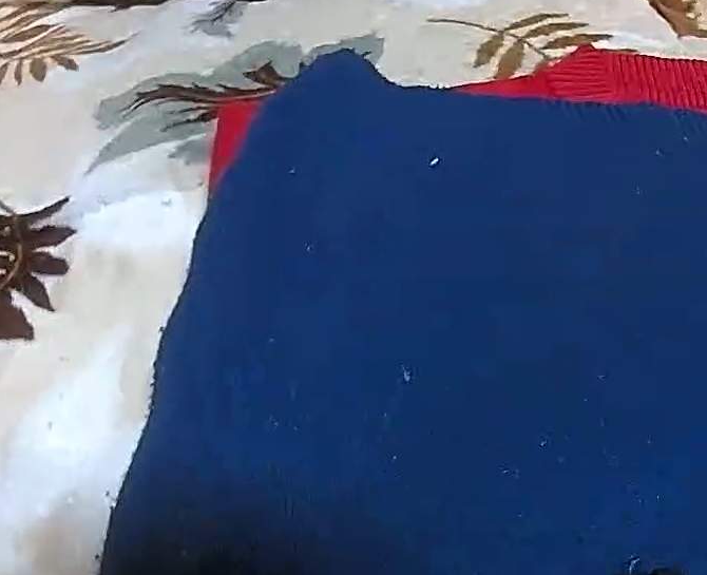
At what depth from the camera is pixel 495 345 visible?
5.44 inches

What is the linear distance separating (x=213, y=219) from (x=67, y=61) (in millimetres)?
278

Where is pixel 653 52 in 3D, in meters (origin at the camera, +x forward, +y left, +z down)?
(0.312, -0.156, -0.136)

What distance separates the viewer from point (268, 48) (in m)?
0.340

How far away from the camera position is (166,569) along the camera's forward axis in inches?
4.30

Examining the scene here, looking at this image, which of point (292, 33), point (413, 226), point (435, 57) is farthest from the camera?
point (292, 33)

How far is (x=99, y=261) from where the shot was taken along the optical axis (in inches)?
8.33

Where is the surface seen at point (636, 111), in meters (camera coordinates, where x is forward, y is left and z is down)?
(0.222, -0.102, -0.070)

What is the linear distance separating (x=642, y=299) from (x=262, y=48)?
10.57 inches

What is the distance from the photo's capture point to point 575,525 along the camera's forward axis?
10.8cm

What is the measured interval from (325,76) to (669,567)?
0.651ft

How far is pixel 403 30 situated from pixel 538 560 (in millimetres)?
306

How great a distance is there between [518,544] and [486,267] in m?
0.071

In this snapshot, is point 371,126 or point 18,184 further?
point 18,184

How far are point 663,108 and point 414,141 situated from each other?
102 mm

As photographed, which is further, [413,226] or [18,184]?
[18,184]

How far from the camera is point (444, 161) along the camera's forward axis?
0.195 m

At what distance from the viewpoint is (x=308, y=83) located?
0.748ft

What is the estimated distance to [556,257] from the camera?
0.156 meters

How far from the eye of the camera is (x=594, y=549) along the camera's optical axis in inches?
4.09

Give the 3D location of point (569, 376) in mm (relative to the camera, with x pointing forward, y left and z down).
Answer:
(130, -45, 18)

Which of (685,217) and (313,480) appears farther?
(685,217)

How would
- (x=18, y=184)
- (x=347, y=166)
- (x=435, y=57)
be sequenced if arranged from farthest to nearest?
1. (x=435, y=57)
2. (x=18, y=184)
3. (x=347, y=166)
